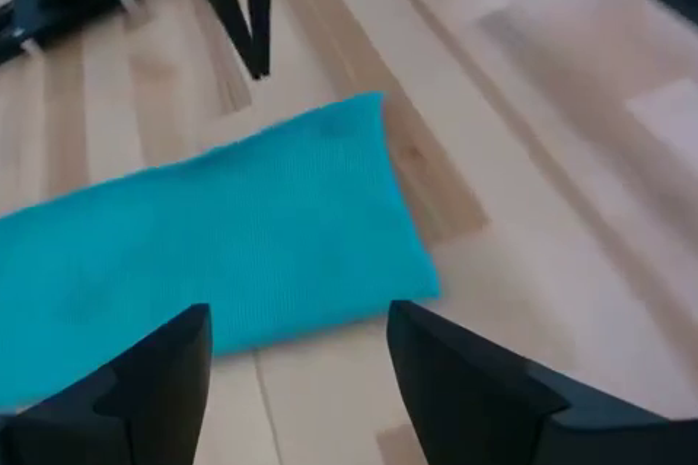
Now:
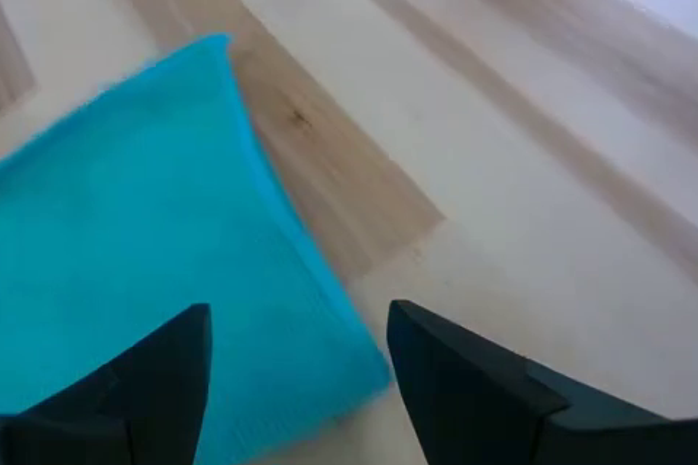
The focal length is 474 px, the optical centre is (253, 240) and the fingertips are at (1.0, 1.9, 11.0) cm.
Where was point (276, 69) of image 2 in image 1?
[407, 120]
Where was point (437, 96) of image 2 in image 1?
[504, 154]
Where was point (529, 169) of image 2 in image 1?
[549, 205]
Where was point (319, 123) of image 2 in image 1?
[429, 158]
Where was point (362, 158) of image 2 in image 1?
[450, 182]
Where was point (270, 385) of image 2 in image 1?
[371, 292]
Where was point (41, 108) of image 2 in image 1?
[254, 118]
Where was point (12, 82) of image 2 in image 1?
[236, 99]
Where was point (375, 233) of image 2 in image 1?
[449, 223]
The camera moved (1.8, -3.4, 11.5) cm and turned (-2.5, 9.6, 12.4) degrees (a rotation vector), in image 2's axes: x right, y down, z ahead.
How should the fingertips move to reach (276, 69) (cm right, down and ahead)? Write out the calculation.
Match in image 1: (407, 120)
Lens distortion: small, but there's too little parallax to triangulate reliably
Estimated depth ≈ 17.4 cm
Right of the camera = (x - centre x) × depth / focal length = (276 - 253) × 17.4 / 474 = 0.8 cm
Down from the camera = (y - centre y) × depth / focal length = (69 - 240) × 17.4 / 474 = -6.3 cm
From the fingertips = (right, down, depth) - fingertips = (0.8, -6.3, 17.4) - (1.0, 1.9, 11.0) = (-0.2, -8.2, 6.4) cm
Would closing now pinch that exact spot? no
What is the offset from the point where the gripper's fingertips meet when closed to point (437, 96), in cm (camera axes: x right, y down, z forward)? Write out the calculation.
Match in image 1: (504, 154)
Lens distortion: small
Corrected for the turn = (504, 154) rotated by (2.5, -9.6, -12.4) degrees = (388, 98)
Disparity in x = 388 - 437 = -49 px
Pixels from centre = 388 - 253 = 135 px
Depth = (focal length × move right - pixels from centre × move ahead) / disparity = (474 × 1.8 - 135 × 11.5) / (-49) = (853.2 - 1552.5) / (-49) = -699.3 / (-49) = 14.3 cm
Right of the camera = (x - centre x) × depth / focal length = (437 - 253) × 14.3 / 474 = 5.6 cm
Down from the camera = (y - centre y) × depth / focal length = (96 - 240) × 14.3 / 474 = -4.3 cm
From the fingertips = (right, down, depth) - fingertips = (5.6, -4.3, 14.3) - (1.0, 1.9, 11.0) = (4.6, -6.2, 3.3) cm
Would closing now pinch that exact spot? no
